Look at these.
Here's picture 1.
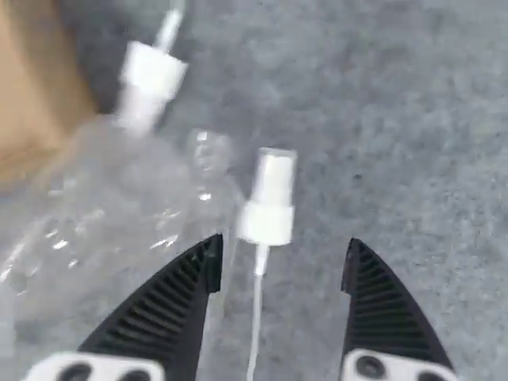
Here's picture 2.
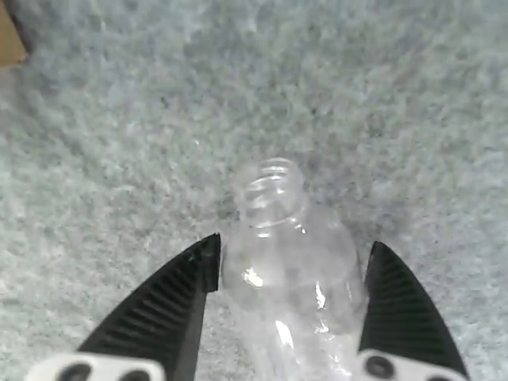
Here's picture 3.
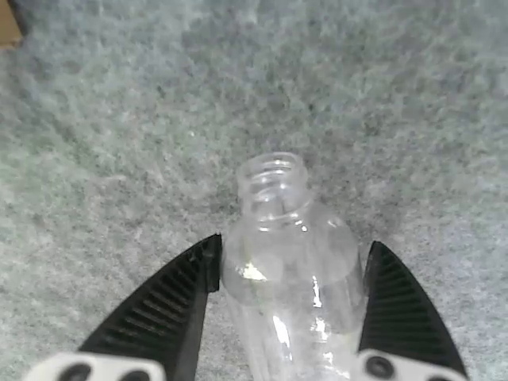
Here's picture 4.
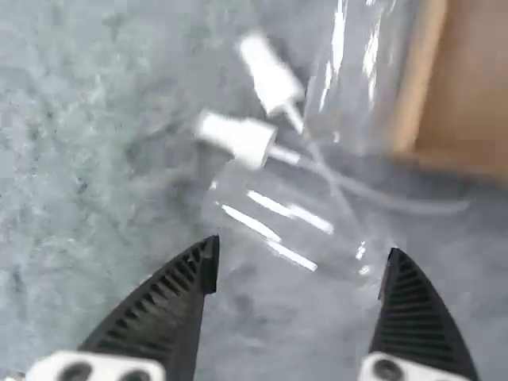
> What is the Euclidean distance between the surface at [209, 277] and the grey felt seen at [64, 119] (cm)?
It's about 17.2 centimetres.
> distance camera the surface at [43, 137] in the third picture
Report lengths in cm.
11.8 centimetres or so.
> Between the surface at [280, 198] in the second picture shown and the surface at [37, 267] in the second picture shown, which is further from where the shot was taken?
The surface at [37, 267] in the second picture shown is the more distant one.
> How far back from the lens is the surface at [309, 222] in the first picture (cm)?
Maybe 18.3 centimetres.
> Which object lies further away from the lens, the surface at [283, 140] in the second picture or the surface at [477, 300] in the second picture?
The surface at [477, 300] in the second picture sits farther back.
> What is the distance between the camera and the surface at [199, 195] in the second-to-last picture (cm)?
The depth is 12.4 centimetres.
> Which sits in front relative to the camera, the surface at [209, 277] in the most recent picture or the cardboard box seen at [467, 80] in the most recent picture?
Pretty sure it's the surface at [209, 277] in the most recent picture.
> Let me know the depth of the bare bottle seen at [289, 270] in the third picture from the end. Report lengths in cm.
The camera is 12.5 centimetres from the bare bottle seen at [289, 270] in the third picture from the end.
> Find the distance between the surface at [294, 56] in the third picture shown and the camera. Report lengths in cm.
It's about 10.2 centimetres away.
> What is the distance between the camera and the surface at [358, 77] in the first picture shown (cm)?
Around 17.5 centimetres.
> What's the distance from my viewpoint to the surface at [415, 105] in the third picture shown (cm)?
Looks like 10.7 centimetres.
